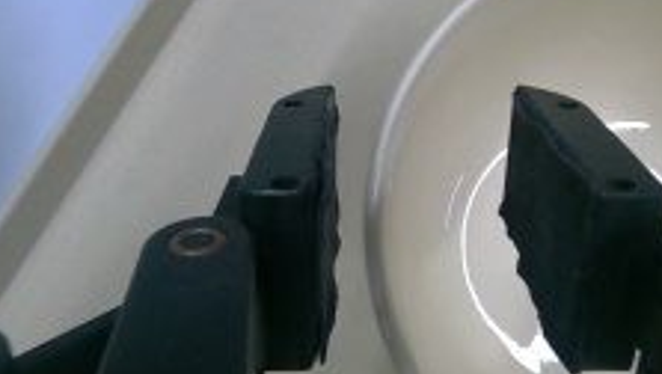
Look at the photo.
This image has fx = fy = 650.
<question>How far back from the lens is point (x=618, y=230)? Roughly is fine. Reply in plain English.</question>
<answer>The estimated depth of point (x=618, y=230) from the camera is 8 cm.</answer>
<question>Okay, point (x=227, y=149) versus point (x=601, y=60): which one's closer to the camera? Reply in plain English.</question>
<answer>For point (x=227, y=149) versus point (x=601, y=60), closer to the camera is point (x=601, y=60).</answer>
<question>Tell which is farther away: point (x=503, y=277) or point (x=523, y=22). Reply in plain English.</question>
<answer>Of point (x=503, y=277) and point (x=523, y=22), the one farther from the camera is point (x=503, y=277).</answer>
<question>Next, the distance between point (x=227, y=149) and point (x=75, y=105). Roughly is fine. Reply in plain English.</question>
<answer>Measured point to point, point (x=227, y=149) and point (x=75, y=105) are 4 cm apart.</answer>
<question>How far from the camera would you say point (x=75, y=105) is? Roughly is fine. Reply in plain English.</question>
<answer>By my estimate, point (x=75, y=105) is 17 cm from the camera.</answer>
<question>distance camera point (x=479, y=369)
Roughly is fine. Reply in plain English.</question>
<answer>From the lens, point (x=479, y=369) is about 15 cm away.</answer>
